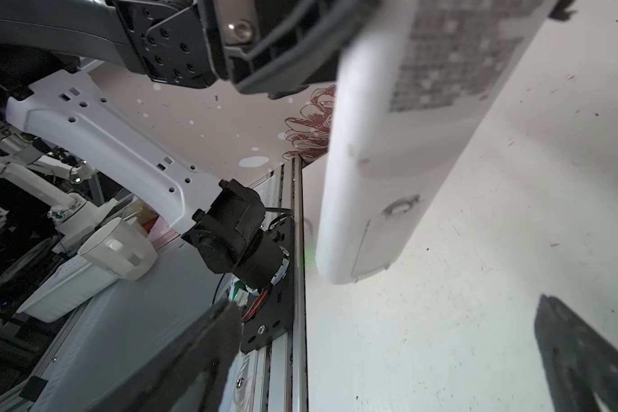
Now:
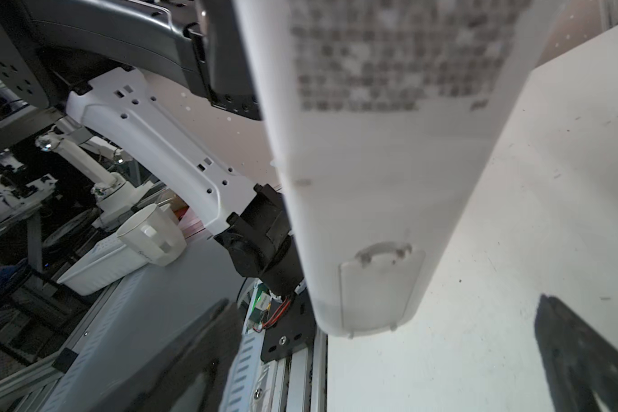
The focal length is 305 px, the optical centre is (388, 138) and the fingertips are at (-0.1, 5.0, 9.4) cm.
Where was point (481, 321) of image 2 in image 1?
[448, 282]
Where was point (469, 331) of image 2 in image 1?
[437, 291]
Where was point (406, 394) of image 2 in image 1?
[382, 357]
